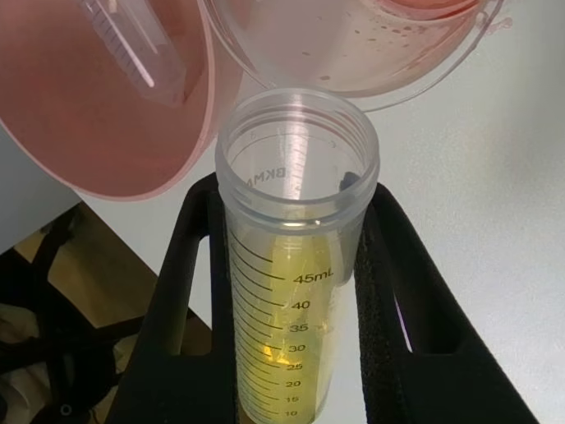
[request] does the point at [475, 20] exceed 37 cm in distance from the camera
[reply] Nope.
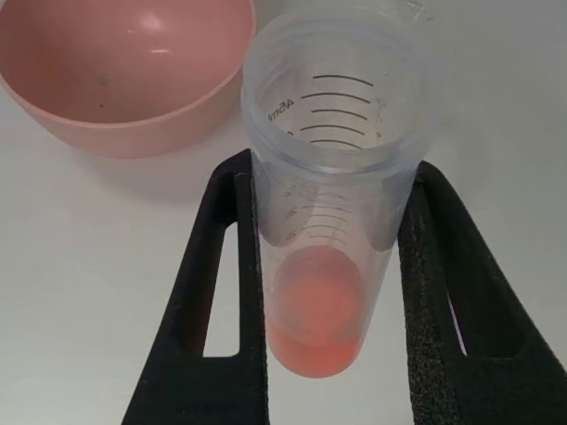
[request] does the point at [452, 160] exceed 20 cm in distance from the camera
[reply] Yep.
